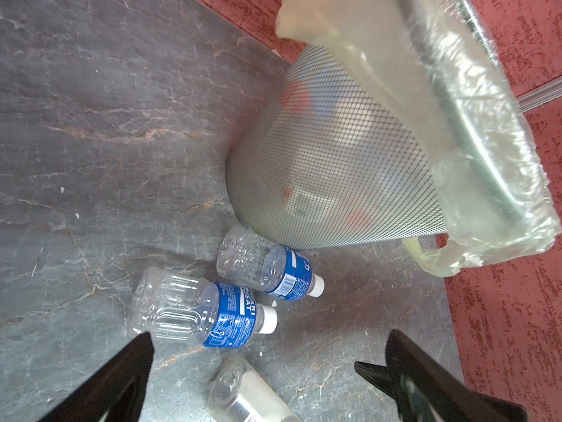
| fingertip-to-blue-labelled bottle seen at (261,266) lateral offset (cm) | left 0.6 |
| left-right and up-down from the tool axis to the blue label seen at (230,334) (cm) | left 3.8, down 13.5 |
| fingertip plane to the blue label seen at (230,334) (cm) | 10.7 |
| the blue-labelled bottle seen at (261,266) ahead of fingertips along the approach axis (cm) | 17.2 |
